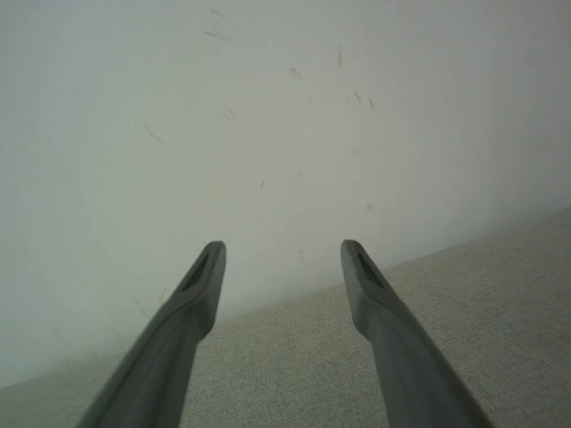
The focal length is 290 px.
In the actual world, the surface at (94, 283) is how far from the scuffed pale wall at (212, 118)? About 25.8 cm.
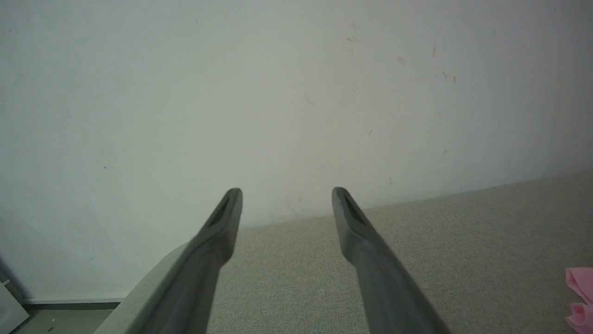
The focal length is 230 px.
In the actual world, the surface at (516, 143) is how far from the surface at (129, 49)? About 81.7 cm.
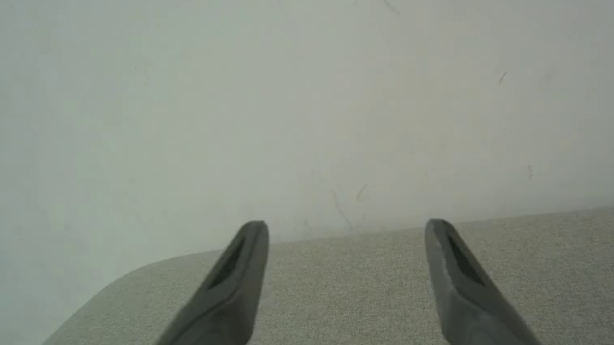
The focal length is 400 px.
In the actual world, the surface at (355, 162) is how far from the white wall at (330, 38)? About 14.6 cm.
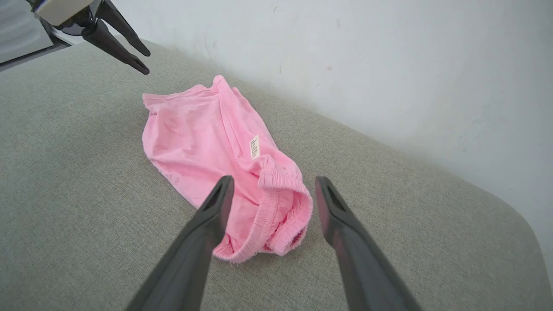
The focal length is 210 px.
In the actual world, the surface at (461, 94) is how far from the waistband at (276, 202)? About 39.3 cm.
